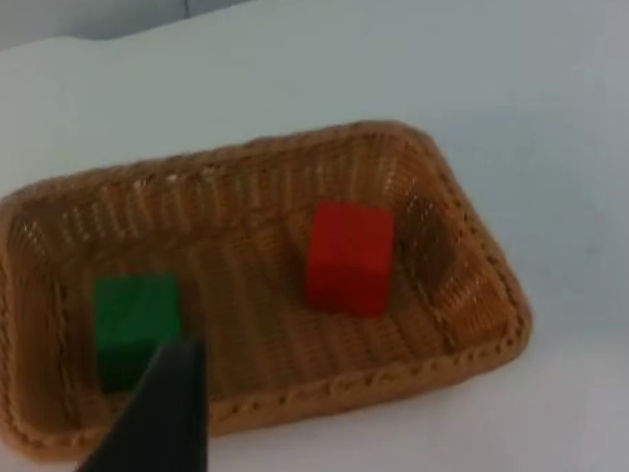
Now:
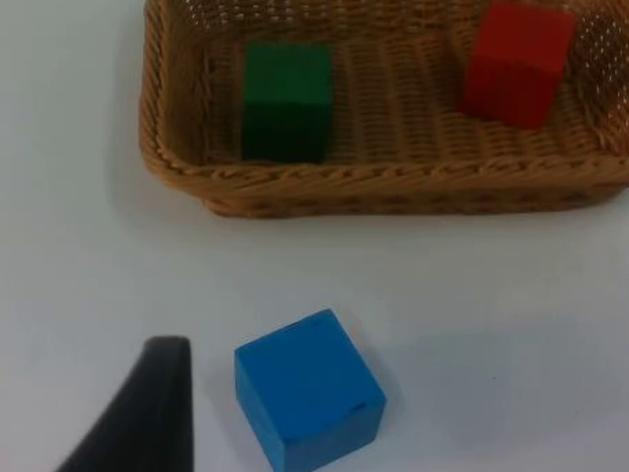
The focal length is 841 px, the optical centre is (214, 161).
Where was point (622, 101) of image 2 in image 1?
[450, 279]
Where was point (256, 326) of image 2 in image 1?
out of view
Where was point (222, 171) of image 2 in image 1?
[81, 435]
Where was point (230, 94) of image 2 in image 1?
[85, 322]
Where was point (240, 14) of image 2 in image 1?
[85, 235]
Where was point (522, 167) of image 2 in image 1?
[367, 381]
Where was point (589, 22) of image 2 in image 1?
[409, 202]
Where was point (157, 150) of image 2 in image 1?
[12, 423]
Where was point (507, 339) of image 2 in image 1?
out of view
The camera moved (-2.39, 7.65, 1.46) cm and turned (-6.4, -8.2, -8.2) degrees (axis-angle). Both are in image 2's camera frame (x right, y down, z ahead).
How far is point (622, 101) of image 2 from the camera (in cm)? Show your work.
Same point in image 1: (450, 279)
Lens distortion: small
Without the rotation = (450, 279) rotated by (6.4, 8.2, 8.2) degrees = (568, 230)
Parallax in y = 230 - 101 = 129 px
Pixels from centre = 230 - 161 = 69 px
Depth = (focal length * move down - pixels from centre * move ahead) / parallax = (841 * 7.65 - 69 * 1.46) / 129 = (6433.65 - 100.74) / 129 = 6332.91 / 129 = 49.1 cm
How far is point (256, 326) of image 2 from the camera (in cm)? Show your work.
Same point in image 1: out of view, so can't triangulate
Depth by eye ≈ 43.9 cm
